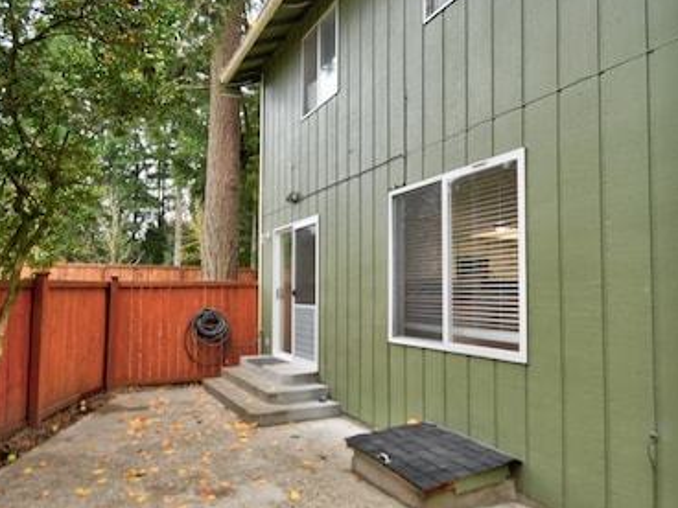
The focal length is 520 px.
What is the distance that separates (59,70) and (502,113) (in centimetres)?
311

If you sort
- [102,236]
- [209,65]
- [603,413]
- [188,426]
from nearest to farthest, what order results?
[603,413] → [188,426] → [209,65] → [102,236]

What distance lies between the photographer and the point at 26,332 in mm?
4850

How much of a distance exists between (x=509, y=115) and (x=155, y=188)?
60.6 feet

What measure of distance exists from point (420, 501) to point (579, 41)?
2750 mm

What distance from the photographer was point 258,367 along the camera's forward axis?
20.5ft

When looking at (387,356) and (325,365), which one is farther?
(325,365)

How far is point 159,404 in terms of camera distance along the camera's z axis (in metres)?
6.00

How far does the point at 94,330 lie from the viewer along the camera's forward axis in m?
6.47

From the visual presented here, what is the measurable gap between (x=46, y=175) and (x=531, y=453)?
13.2ft

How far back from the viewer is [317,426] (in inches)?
195

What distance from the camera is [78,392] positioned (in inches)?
236

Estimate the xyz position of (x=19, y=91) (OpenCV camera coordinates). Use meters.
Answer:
(-2.06, -1.05, 3.32)

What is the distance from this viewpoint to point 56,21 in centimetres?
333

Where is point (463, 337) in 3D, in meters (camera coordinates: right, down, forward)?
(0.89, 0.60, 3.75)

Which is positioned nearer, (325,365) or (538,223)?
(538,223)

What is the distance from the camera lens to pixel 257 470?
3741mm

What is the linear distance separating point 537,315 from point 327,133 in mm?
3446

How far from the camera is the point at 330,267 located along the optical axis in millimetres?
5624

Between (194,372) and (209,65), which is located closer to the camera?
(194,372)

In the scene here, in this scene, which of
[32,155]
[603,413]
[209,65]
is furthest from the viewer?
[209,65]

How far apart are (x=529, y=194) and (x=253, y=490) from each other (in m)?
2.58

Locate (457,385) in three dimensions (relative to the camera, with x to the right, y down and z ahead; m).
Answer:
(0.84, 0.94, 3.70)
